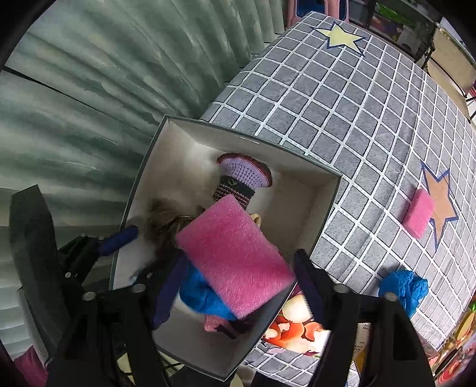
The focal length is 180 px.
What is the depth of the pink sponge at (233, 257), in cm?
11.8
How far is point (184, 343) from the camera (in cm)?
20.3
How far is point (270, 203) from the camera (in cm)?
25.0
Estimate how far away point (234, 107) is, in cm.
27.0
